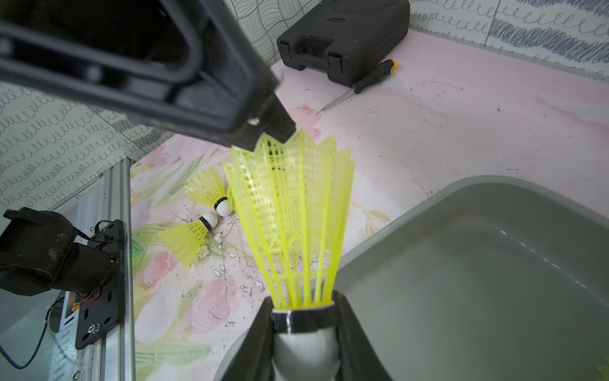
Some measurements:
Jaw opening for the neon-yellow shuttlecock @ (305, 242) (m)? Roughly is fine. Leave out the unit.
Answer: 0.04
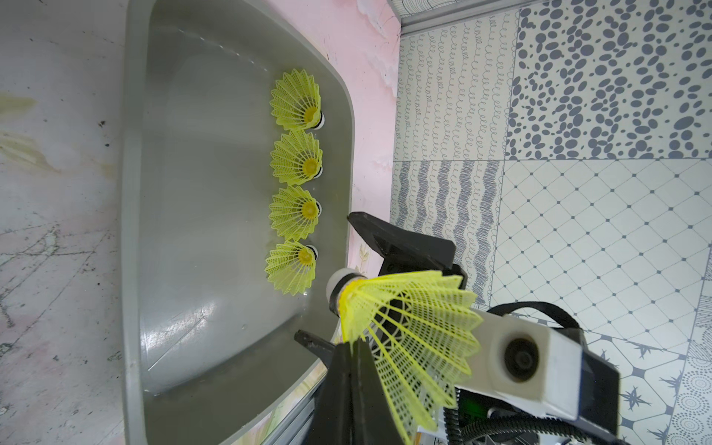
Jaw opening for the neon-yellow plastic shuttlecock @ (295, 102) (m)? Roughly is fine. Leave out the unit.
Answer: 0.06
